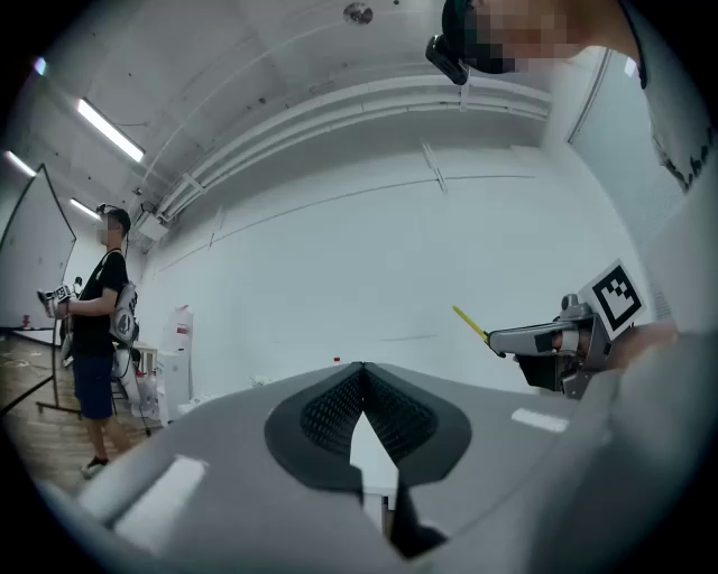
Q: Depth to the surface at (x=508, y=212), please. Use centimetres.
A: Roughly 88.3cm.
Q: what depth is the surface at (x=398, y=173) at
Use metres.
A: About 1.264m from the camera.
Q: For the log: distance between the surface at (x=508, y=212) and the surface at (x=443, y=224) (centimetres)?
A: 50.6cm
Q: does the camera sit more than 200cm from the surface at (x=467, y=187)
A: nope
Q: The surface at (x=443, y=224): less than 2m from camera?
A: yep
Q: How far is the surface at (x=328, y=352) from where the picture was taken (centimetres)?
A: It's about 91.9cm away.
